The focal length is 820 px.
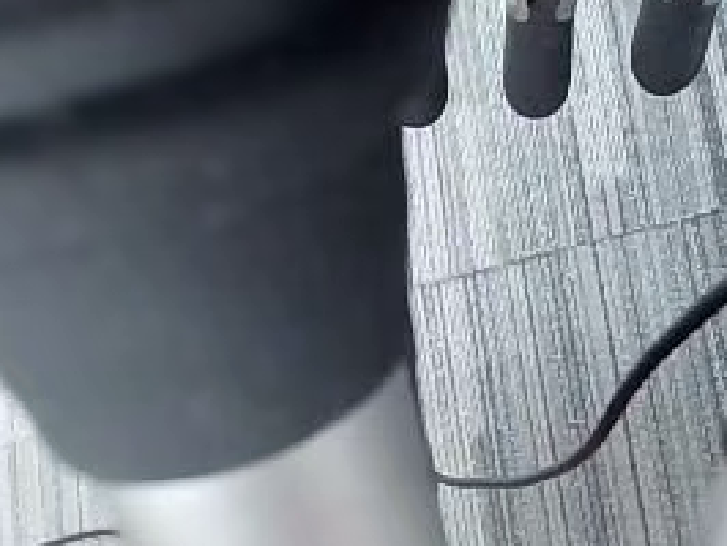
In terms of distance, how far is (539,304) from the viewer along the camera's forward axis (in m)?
0.666

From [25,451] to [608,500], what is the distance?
68.4cm

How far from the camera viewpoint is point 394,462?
0.065 metres

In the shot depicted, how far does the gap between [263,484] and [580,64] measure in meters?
0.663

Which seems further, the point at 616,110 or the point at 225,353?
the point at 616,110

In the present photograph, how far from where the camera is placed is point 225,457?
58 millimetres

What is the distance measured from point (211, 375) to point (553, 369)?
0.624 meters

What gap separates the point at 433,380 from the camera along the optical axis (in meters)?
0.717

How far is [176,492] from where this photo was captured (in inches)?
2.33

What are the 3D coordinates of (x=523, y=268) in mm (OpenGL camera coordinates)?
(133, 3, -678)

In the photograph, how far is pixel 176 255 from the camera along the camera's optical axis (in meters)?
0.051

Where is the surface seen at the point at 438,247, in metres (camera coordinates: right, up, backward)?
(0.068, 0.023, -0.735)

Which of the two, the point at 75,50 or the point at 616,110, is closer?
the point at 75,50

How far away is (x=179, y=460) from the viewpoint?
0.190ft

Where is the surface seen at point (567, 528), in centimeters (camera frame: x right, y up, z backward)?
(16.1, -20.3, -63.3)

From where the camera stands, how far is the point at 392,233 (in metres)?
0.061

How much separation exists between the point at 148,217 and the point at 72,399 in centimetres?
1.5

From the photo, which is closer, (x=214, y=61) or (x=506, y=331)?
(x=214, y=61)

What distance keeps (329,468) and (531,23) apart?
12.4 cm

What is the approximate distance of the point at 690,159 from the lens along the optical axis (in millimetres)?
607
